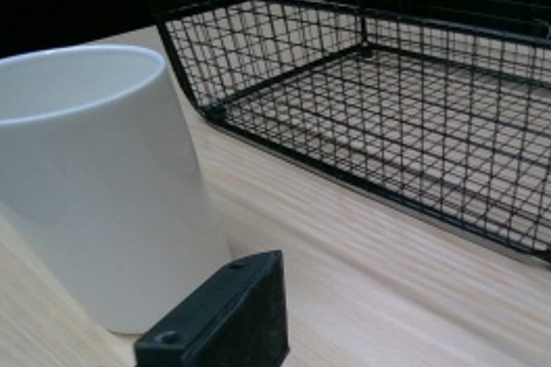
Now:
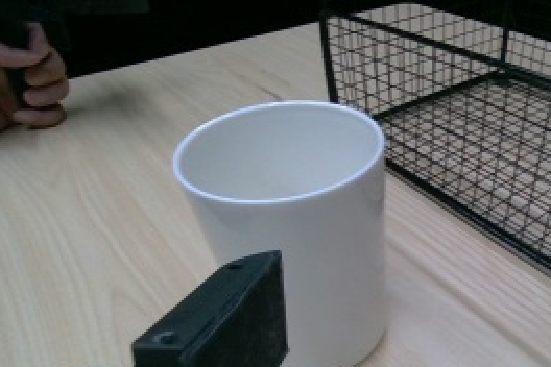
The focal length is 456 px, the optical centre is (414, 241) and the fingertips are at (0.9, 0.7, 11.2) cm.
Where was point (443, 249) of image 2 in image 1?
[298, 202]
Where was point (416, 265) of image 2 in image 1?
[269, 220]
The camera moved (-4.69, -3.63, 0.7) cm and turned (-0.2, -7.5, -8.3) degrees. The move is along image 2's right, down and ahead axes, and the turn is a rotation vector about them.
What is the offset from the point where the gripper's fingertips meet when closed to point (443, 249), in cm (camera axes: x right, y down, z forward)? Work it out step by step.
In image 1: (298, 202)
Lens distortion: small
With the camera's turn undone = (298, 202) rotated by (0.2, 7.5, 8.3) degrees = (366, 190)
Shift in x = 366 - 443 = -77 px
Pixels from centre = 366 - 414 = -48 px
Depth = (focal length * move right - pixels from centre * move ahead) / shift = (456 * (-4.69) - (-48) * 0.7) / (-77) = (-2138.64 - (-33.6)) / (-77) = -2105.04 / (-77) = 27.3 cm
Right of the camera = (x - centre x) * depth / focal length = (443 - 414) * 27.3 / 456 = 1.7 cm
Down from the camera = (y - centre y) * depth / focal length = (249 - 241) * 27.3 / 456 = 0.5 cm
From the fingertips = (right, down, depth) - fingertips = (1.7, 0.5, 27.3) - (0.9, 0.7, 11.2) = (0.8, -0.2, 16.1) cm
Would the fingertips close on that exact spot? no
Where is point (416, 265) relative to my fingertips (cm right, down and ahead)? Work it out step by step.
In image 1: (269, 220)
Lens distortion: small
With the camera's turn undone = (269, 220) rotated by (0.2, 7.5, 8.3) degrees = (337, 203)
Shift in x = 337 - 416 = -79 px
Pixels from centre = 337 - 414 = -77 px
Depth = (focal length * move right - pixels from centre * move ahead) / shift = (456 * (-4.69) - (-77) * 0.7) / (-79) = (-2138.64 - (-53.9)) / (-79) = -2084.74 / (-79) = 26.4 cm
Right of the camera = (x - centre x) * depth / focal length = (416 - 414) * 26.4 / 456 = 0.1 cm
Down from the camera = (y - centre y) * depth / focal length = (265 - 241) * 26.4 / 456 = 1.4 cm
From the fingertips = (right, down, depth) - fingertips = (0.1, 1.4, 26.4) - (0.9, 0.7, 11.2) = (-0.8, 0.7, 15.2) cm
Would the fingertips close on that exact spot? no
